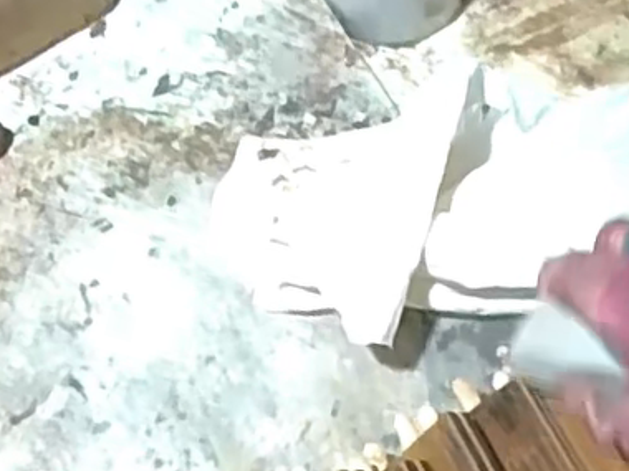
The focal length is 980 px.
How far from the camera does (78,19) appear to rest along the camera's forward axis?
0.611 m

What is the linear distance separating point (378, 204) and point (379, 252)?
2.7cm

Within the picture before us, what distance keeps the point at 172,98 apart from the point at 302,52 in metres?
0.079

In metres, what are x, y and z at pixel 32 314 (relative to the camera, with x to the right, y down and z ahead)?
(-0.139, 0.039, 0.511)

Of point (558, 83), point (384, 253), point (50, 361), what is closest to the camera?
point (384, 253)

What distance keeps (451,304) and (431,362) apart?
0.029m

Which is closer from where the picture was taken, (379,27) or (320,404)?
(320,404)

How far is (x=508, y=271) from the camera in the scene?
44.4 centimetres

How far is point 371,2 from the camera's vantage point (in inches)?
23.03

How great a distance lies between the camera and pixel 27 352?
1.638 ft

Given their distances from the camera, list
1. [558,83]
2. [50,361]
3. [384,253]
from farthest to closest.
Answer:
[558,83], [50,361], [384,253]

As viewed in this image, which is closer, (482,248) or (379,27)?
(482,248)

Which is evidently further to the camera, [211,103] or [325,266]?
[211,103]

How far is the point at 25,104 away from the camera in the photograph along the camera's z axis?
1.928ft

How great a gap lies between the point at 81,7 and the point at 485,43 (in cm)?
24.5

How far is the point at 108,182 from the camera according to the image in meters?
0.548

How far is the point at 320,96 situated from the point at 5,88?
185mm

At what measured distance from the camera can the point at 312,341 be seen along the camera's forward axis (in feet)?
1.555

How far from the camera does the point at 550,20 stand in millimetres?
588

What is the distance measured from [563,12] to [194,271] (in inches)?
10.91

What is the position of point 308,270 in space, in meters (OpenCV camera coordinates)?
(-0.002, 0.016, 0.455)

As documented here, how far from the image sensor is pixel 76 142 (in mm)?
567

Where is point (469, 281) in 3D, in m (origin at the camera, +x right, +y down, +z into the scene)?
(0.070, 0.021, 0.443)
